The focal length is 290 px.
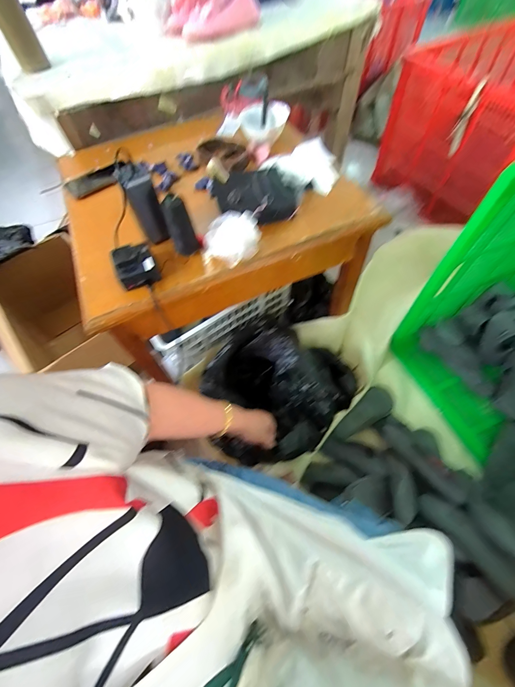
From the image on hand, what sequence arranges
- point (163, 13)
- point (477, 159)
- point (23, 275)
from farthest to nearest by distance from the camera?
point (477, 159) > point (23, 275) > point (163, 13)

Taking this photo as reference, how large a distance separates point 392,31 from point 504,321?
6.061 ft

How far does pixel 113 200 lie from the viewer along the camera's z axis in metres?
0.696

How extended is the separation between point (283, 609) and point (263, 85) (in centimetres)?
112.1

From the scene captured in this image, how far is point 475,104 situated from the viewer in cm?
104.9

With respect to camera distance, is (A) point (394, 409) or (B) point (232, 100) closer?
(B) point (232, 100)

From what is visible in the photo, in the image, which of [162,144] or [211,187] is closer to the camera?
[211,187]

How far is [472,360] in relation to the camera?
948mm

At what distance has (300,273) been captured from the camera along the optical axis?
652mm

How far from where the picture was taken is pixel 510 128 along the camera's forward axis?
3.351 feet

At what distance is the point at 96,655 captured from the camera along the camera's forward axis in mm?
159

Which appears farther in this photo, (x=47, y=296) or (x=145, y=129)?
(x=47, y=296)

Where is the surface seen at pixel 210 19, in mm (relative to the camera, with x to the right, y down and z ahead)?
(-122, -835, 747)

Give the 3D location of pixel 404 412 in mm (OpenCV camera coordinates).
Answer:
(478, 225, 944)

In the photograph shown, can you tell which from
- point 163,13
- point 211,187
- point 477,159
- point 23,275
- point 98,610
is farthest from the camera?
point 477,159

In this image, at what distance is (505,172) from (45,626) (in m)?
0.833

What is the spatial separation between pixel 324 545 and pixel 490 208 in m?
0.707

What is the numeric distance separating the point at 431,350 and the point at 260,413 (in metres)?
0.728

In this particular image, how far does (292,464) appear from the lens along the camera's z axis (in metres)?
0.788

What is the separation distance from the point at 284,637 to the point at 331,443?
543 millimetres

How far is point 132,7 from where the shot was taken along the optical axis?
824mm

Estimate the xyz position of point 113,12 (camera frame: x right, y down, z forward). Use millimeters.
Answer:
(-445, -1024, 896)

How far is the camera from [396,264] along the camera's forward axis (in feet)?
3.737
